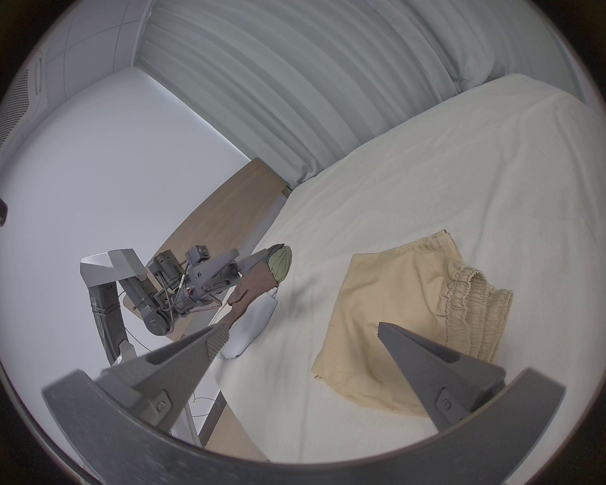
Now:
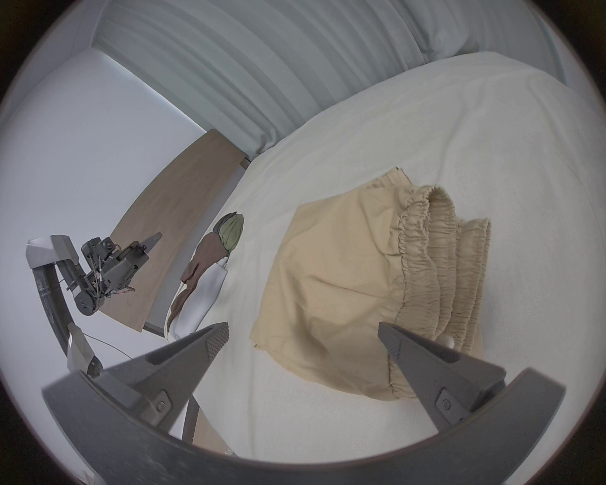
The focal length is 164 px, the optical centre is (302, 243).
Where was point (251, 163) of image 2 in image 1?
[292, 191]
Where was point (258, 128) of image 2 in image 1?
[300, 159]
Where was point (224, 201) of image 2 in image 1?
[266, 229]
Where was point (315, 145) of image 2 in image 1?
[361, 185]
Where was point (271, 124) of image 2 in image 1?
[312, 155]
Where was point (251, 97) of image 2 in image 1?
[293, 130]
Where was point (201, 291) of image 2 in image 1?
[250, 317]
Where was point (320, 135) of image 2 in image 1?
[364, 174]
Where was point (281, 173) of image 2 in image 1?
[328, 210]
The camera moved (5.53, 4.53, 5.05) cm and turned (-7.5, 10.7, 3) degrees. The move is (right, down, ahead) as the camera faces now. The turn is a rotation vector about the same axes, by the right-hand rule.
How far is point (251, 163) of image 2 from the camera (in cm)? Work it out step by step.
Match in image 1: (292, 191)
Lens distortion: too large to triangulate
Estimated depth ≈ 129.1 cm
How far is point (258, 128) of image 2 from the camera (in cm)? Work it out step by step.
Match in image 1: (300, 159)
Lens distortion: too large to triangulate
Estimated depth ≈ 109.0 cm
